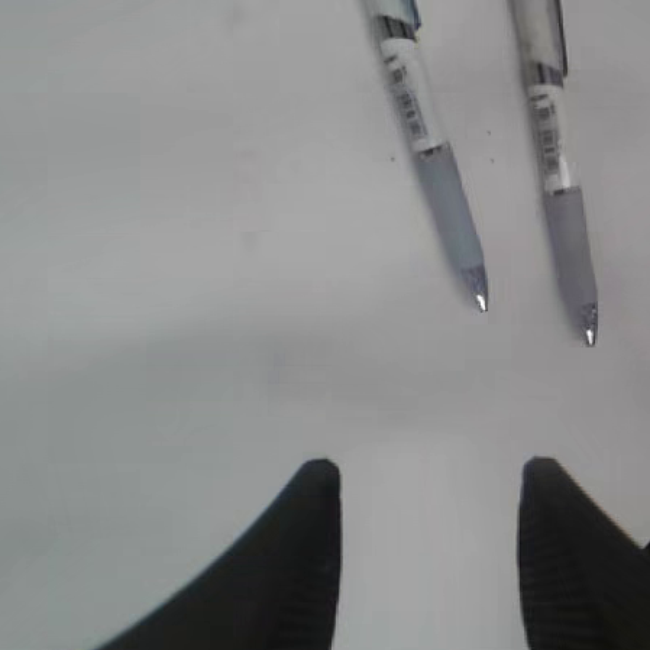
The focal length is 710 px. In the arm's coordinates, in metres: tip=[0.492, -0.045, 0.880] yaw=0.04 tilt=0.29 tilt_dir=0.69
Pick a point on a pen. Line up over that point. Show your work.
Pen: pixel (449, 187)
Going straight down, the gripper lands at: (347, 354)
Offset right in the picture ≈ 0.032 m
Offset up in the picture ≈ 0.054 m
Picture right, in the arm's axes = (cos(yaw), sin(yaw)) = (cos(0.04), sin(0.04)) = (0.999, 0.040)
Picture up, in the arm's axes = (-sin(yaw), cos(yaw)) = (-0.040, 0.999)
Move = offset right × picture right + offset up × picture up = 0.032 × (0.999, 0.040) + 0.054 × (-0.040, 0.999) = (0.030, 0.055) m
Goal = tip + move = (0.492, -0.045) + (0.030, 0.055) = (0.522, 0.010) m
Length of the move = √(0.030² + 0.055²) = 0.063 m
Already lined up (within 0.02 m)? 0.063 ≥ 0.02, so no
